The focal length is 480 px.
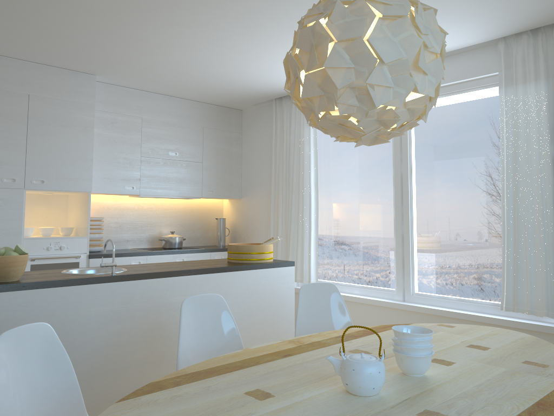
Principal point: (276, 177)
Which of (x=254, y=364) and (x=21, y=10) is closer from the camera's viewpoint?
(x=254, y=364)

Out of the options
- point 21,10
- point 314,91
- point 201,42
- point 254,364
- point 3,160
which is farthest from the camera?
point 3,160

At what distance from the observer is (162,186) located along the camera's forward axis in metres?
5.37

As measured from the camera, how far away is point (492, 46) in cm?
387

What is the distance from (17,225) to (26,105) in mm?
1063

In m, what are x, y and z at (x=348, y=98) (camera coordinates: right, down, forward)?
(0.25, -0.28, 1.69)

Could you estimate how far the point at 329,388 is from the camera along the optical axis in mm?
1610

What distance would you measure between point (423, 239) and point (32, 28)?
364cm

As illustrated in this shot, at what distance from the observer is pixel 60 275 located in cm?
289

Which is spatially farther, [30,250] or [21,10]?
[30,250]

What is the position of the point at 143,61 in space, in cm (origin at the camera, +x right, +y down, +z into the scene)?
(-121, -105, 432)

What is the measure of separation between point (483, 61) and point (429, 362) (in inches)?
116

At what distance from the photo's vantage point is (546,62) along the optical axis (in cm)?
351

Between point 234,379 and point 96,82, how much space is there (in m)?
4.04

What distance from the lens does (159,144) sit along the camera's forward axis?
5.38 meters

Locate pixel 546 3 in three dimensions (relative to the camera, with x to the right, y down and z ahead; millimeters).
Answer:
(1762, -1139, 3134)

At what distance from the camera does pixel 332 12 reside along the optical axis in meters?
1.69

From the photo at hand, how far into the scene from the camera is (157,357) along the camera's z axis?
304 centimetres

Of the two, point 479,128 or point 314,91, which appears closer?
point 314,91

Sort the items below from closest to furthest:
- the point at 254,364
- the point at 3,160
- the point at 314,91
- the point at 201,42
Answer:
1. the point at 314,91
2. the point at 254,364
3. the point at 201,42
4. the point at 3,160

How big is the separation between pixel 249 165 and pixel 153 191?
1.30 metres

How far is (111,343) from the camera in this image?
2849 mm

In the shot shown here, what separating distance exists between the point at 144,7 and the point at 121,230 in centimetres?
295
